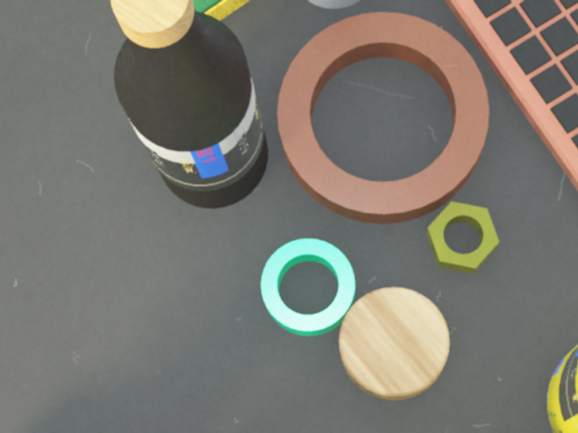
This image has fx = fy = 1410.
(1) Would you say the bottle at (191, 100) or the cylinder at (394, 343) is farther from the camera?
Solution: As for the bottle at (191, 100) and the cylinder at (394, 343), the farther away is the cylinder.
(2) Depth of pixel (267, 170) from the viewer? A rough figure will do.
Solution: The photo places pixel (267, 170) at a depth of 757 mm.
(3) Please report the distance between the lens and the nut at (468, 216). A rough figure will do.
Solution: The range from the camera to the nut at (468, 216) is 731 mm.
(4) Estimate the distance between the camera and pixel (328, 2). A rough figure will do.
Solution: Relative to the camera, pixel (328, 2) sits at a depth of 767 mm.
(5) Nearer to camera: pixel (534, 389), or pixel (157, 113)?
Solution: Of the two, pixel (534, 389) and pixel (157, 113), the one nearest the camera is pixel (157, 113).
